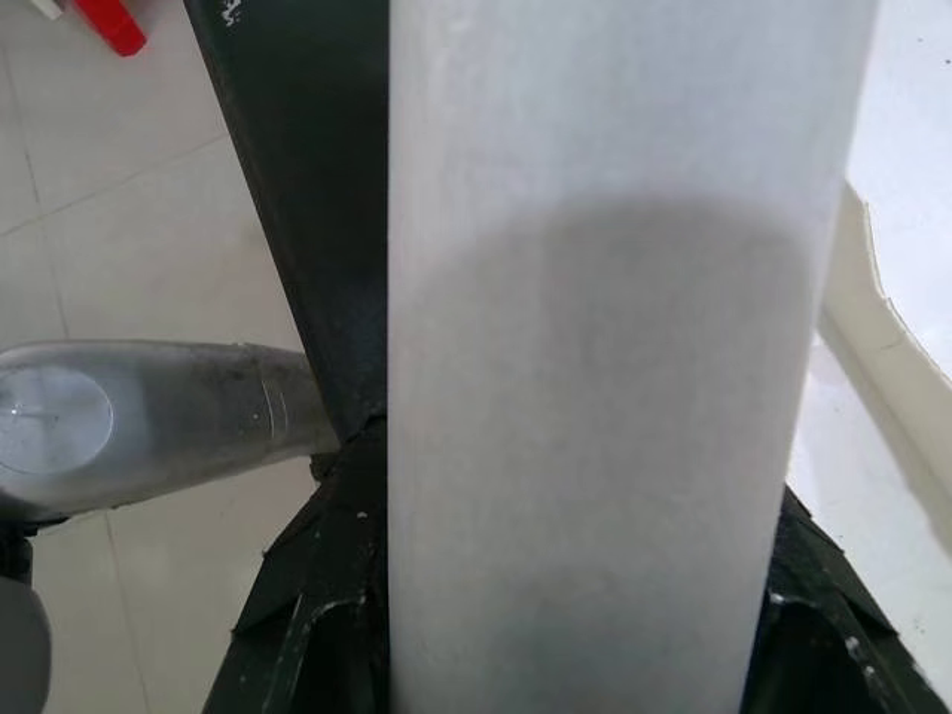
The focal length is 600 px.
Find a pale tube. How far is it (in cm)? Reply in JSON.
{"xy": [656, 345], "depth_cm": 5.1}
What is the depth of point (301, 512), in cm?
7.4
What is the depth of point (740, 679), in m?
0.062
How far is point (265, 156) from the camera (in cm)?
18.1
